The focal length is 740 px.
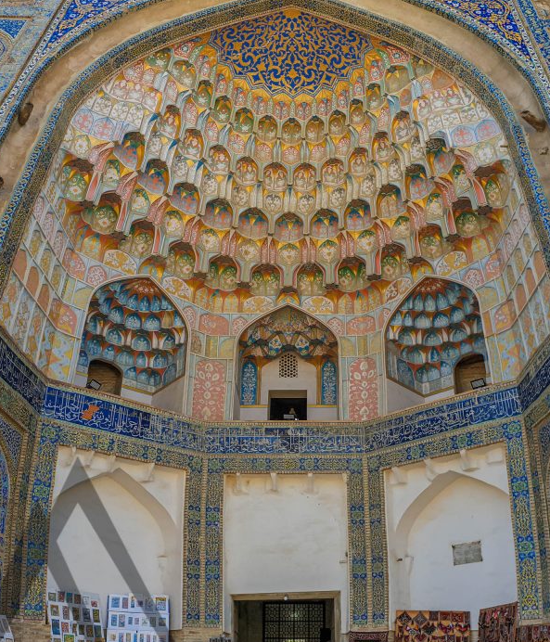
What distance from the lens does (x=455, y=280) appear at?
36.6 ft

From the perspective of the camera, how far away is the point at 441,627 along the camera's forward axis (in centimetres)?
941

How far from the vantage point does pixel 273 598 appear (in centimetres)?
1029

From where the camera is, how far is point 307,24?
1224 cm

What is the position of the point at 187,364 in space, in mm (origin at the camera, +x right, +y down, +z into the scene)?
(-1363, 680, 11606)

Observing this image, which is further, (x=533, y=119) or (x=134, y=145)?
(x=134, y=145)

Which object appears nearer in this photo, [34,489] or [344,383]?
[34,489]

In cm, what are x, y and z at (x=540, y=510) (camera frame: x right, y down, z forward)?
(319, 228, 874)

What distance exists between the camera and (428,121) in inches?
436

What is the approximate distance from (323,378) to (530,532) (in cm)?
459

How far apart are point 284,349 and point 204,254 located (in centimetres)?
209

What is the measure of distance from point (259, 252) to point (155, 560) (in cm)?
516

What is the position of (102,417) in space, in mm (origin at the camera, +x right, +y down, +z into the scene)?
(-2349, 1324, 10095)

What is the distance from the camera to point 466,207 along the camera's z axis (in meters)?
10.8

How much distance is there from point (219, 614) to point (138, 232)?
5720mm

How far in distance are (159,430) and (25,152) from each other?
13.4ft

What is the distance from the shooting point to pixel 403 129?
11.6 metres

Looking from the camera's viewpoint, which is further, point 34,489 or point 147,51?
point 147,51

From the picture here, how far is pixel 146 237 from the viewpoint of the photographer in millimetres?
11539

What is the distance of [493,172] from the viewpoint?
33.7 ft

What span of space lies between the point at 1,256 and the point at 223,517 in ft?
15.7
